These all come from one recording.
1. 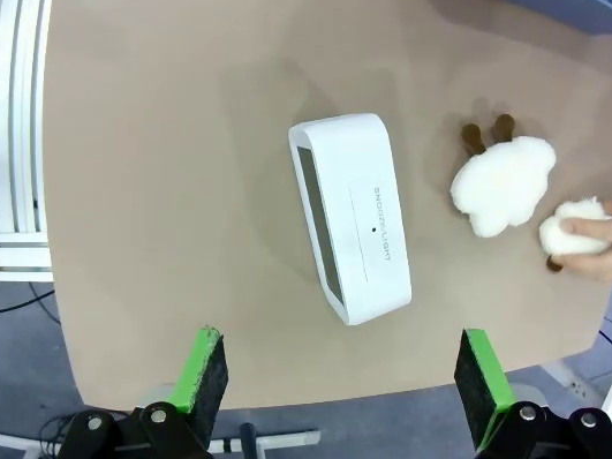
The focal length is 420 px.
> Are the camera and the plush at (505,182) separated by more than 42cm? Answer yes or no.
no
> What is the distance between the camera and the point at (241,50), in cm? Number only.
27.4
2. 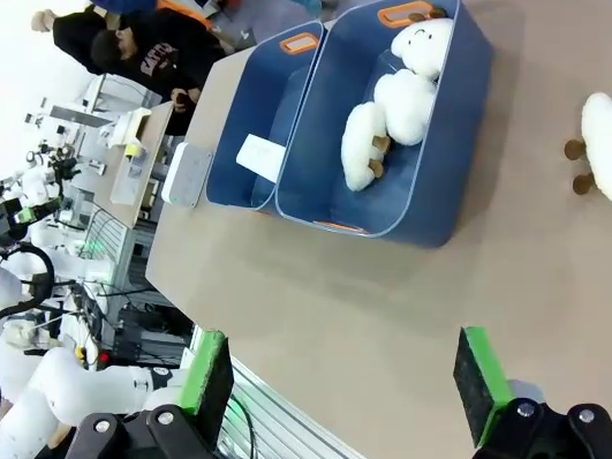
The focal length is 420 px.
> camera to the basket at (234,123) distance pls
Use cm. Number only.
66.3
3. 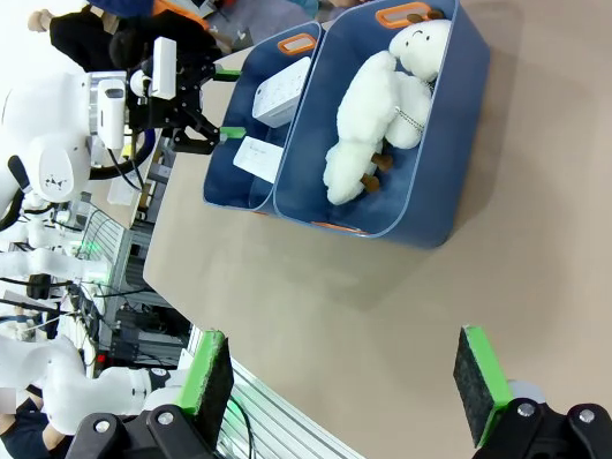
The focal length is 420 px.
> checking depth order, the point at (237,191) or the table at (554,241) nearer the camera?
table at (554,241)
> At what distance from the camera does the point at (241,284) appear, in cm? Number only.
67.3
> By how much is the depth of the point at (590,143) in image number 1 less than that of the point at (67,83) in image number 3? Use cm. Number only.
10.4
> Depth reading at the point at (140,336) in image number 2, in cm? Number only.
206.3
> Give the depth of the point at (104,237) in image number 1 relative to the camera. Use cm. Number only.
28.8
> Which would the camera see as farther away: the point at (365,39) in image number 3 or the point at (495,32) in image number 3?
point at (365,39) in image number 3
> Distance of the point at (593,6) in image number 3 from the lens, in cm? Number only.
32.6
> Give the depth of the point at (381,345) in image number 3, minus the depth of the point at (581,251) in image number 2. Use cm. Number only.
13.7
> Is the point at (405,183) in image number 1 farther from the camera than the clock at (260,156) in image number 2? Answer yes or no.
no
